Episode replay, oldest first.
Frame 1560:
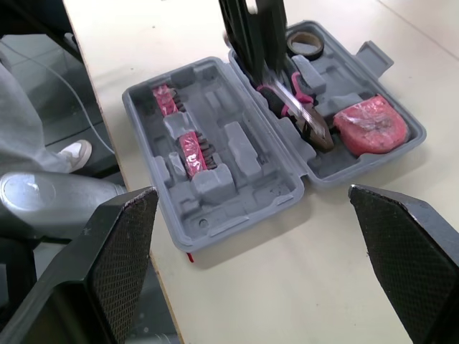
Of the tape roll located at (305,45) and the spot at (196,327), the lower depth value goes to the spot at (196,327).
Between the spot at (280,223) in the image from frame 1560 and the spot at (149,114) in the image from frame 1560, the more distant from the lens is the spot at (149,114) in the image from frame 1560.
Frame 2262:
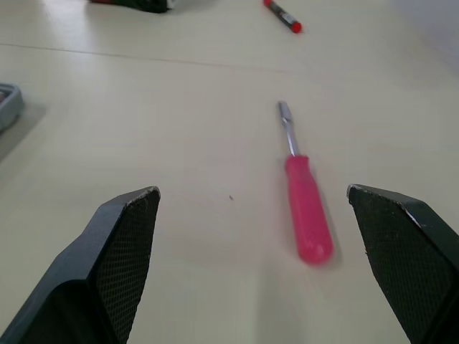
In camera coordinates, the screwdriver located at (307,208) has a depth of 180 millimeters.
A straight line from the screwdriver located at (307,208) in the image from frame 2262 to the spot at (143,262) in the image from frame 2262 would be 124 millimeters long.
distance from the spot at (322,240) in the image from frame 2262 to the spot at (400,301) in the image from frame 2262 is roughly 93 millimeters
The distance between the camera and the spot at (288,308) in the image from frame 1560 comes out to 211 millimeters.
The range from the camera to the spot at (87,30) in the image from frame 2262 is 390 millimeters.
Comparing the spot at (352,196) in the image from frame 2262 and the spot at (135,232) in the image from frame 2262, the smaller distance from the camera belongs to the spot at (135,232) in the image from frame 2262.
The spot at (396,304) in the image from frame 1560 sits 75 millimeters from the camera.
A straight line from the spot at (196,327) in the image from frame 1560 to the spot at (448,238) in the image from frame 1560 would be 197 millimeters long.
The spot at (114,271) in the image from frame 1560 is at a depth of 65 millimeters.
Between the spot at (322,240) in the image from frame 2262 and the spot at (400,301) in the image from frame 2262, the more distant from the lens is the spot at (322,240) in the image from frame 2262.
